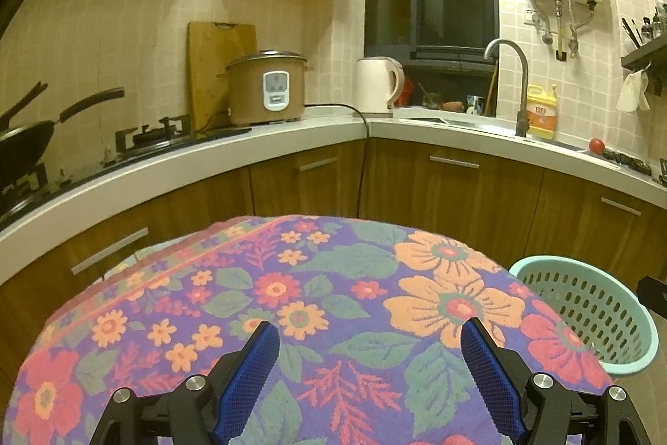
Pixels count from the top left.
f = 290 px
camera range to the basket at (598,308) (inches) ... 15
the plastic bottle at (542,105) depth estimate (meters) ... 0.91
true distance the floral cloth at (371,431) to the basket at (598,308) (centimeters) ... 48
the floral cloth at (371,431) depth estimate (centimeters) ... 15
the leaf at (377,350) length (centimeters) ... 6
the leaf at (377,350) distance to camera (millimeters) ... 202
